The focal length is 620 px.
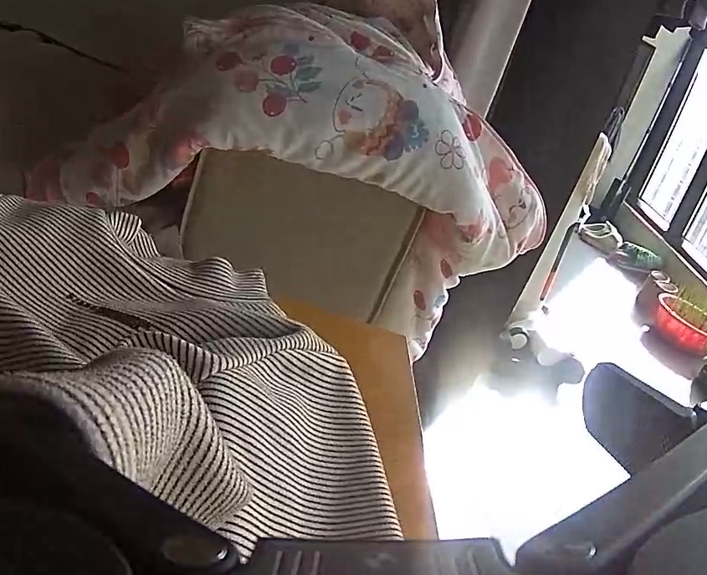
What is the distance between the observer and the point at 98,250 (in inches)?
14.56

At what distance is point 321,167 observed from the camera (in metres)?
0.571

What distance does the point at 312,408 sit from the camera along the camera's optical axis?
0.347 meters

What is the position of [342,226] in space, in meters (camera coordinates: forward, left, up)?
(0.635, 0.011, 0.062)

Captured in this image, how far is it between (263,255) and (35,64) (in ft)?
2.029

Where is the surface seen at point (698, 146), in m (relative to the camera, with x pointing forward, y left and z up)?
(3.053, -1.930, 0.747)

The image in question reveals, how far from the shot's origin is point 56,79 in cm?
90.5

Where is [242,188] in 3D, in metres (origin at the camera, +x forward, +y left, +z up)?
(0.616, 0.112, 0.098)

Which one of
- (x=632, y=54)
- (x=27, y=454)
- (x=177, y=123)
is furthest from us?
(x=632, y=54)

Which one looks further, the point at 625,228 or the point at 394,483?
the point at 625,228

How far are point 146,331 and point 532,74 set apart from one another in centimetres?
94.4

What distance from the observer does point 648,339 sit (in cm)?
223.1

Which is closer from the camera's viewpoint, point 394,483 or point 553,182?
point 394,483

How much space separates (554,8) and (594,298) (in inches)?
65.09

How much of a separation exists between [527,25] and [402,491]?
906 millimetres

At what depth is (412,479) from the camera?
0.359m

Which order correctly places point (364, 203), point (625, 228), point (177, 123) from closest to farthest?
1. point (177, 123)
2. point (364, 203)
3. point (625, 228)

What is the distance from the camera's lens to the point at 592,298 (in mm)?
2415

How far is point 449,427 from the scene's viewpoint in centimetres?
136.3

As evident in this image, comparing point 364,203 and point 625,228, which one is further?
point 625,228

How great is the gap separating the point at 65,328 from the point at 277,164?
1.053 ft

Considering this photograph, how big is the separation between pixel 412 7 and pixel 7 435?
0.714 m

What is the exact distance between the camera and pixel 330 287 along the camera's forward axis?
67.7cm
